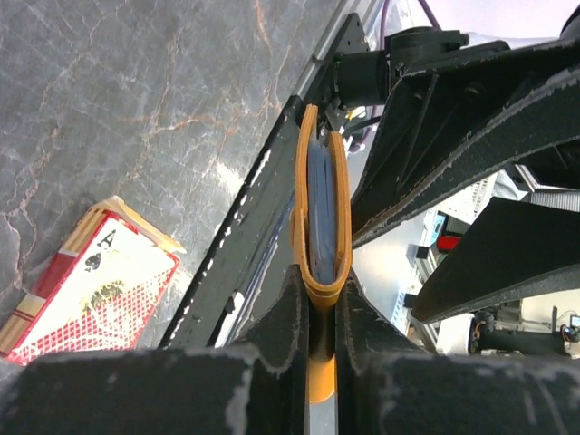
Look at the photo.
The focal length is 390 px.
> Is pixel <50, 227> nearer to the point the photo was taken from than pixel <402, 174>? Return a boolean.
false
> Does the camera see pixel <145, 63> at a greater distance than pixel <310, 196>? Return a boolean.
true
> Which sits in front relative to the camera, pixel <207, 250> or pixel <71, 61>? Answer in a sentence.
Comparing pixel <207, 250> with pixel <71, 61>, the nearer to the camera is pixel <71, 61>.
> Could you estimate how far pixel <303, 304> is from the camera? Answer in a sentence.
In camera coordinates, pixel <303, 304> has a depth of 9.9 centimetres.
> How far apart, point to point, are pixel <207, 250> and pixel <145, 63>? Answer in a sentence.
A string stretched from pixel <207, 250> to pixel <145, 63> would measure 14.8 centimetres.
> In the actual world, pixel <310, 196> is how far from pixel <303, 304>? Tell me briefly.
Straight-line distance, pixel <310, 196> to pixel <303, 304>: 3.4 centimetres.
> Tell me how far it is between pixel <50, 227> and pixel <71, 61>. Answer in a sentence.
Pixel <50, 227> and pixel <71, 61> are 9.6 centimetres apart.
